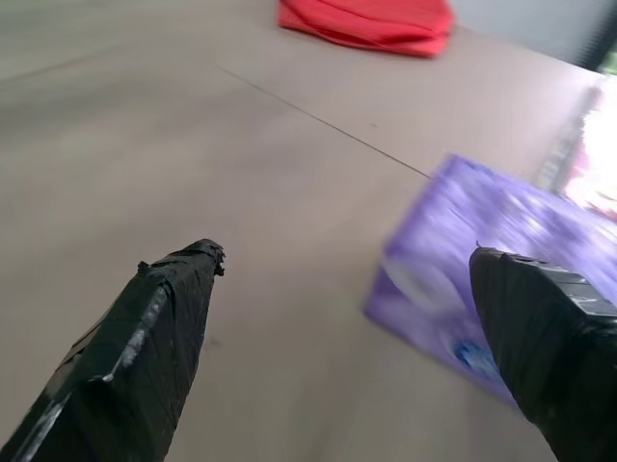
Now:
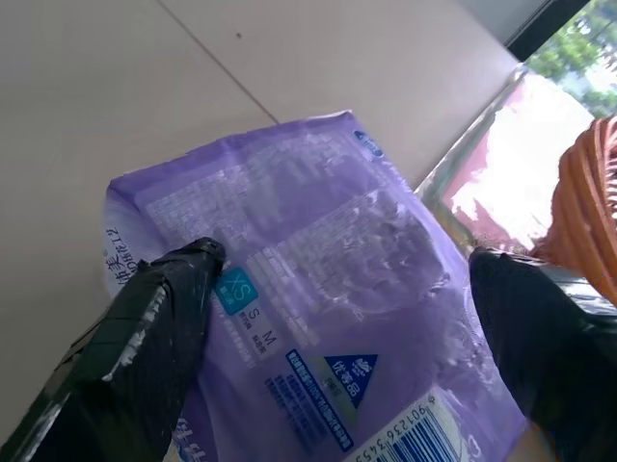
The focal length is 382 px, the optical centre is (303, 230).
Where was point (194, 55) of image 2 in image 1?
[346, 141]
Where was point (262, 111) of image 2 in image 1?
[401, 163]
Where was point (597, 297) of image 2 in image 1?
on the gripper
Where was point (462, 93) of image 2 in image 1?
[544, 112]
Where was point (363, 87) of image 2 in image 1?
[463, 129]
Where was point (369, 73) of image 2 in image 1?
[464, 119]
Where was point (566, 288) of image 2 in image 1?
on the gripper
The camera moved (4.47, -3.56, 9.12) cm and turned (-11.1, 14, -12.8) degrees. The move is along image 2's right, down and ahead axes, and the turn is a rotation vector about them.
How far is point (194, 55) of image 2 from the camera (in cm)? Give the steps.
In image 1: (346, 141)
Lens distortion: small
Corrected for the turn = (346, 141) rotated by (11.1, -14, 12.8) degrees = (281, 61)
Disparity in x = 281 - 194 = 87 px
Pixels from centre = 281 - 303 = -22 px
Depth = (focal length · move right - pixels from centre · move ahead) / disparity = (382 · 4.47 - (-22) · 9.12) / 87 = (1707.54 - (-200.64)) / 87 = 1908.18 / 87 = 21.9 cm
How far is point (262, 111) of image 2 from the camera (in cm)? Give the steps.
In image 1: (401, 163)
Lens distortion: small
Corrected for the turn = (401, 163) rotated by (11.1, -14, 12.8) degrees = (329, 101)
Disparity in x = 329 - 262 = 67 px
Pixels from centre = 329 - 303 = 26 px
Depth = (focal length · move right - pixels from centre · move ahead) / disparity = (382 · 4.47 - 26 · 9.12) / 67 = (1707.54 - 237.12) / 67 = 1470.42 / 67 = 21.9 cm
